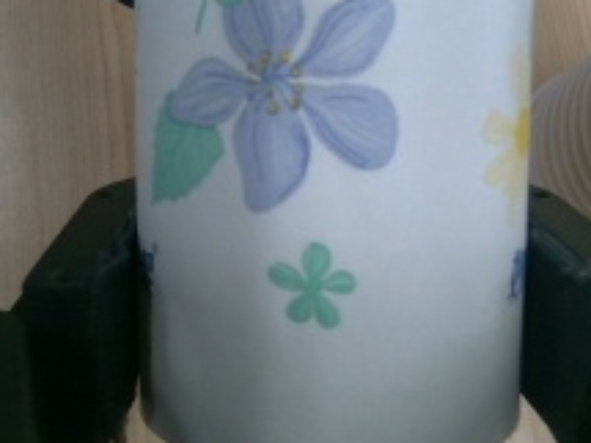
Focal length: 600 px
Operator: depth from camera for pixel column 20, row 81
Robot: Close to 19.5 cm.
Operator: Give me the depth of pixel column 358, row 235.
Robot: Looks like 6.7 cm.
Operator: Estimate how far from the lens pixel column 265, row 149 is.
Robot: The depth is 6.7 cm.
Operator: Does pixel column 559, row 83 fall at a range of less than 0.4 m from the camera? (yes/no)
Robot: Yes
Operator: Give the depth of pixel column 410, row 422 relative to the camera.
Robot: I'd estimate 7.2 cm.
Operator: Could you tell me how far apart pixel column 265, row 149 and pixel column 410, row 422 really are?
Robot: About 3.6 cm.
